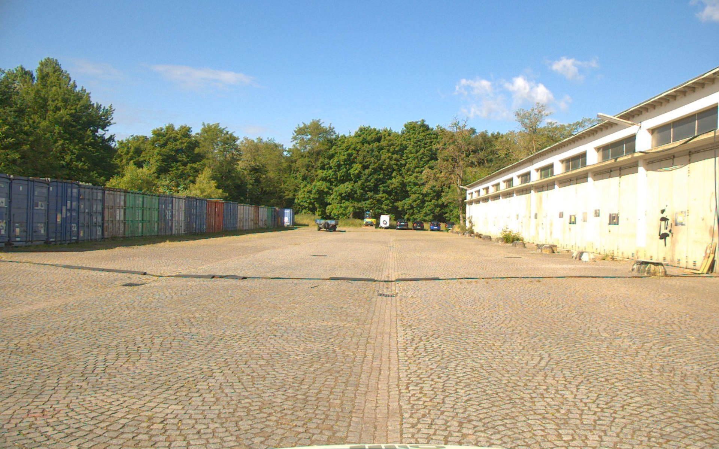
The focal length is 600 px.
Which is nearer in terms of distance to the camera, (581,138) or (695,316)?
(695,316)

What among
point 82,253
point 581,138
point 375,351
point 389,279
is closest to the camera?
point 375,351

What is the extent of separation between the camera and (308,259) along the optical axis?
76.3 feet

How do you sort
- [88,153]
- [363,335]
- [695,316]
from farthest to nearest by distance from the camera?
[88,153]
[695,316]
[363,335]

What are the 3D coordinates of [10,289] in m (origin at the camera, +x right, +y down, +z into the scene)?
(-7.36, 1.36, 12.55)

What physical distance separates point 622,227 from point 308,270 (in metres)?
14.4

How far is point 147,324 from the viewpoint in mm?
8590

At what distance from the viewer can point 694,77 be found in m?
18.3

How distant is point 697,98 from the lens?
1888 centimetres

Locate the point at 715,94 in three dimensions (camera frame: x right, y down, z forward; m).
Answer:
(10.32, -3.56, 17.83)

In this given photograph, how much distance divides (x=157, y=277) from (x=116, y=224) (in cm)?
1650

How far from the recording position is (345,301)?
467 inches

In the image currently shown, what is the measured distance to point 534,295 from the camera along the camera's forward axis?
12.6 m

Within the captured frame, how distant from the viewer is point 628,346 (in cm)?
752

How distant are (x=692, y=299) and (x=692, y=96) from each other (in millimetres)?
9973

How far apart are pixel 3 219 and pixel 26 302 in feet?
41.9

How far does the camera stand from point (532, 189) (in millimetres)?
40999

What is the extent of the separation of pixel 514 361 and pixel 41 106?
66271mm

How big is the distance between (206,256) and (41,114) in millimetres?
47866

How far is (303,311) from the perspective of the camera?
10.2 meters

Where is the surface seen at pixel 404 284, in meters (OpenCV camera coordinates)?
(0.98, 1.53, 15.37)

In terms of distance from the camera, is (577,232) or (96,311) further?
(577,232)

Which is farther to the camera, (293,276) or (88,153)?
(88,153)
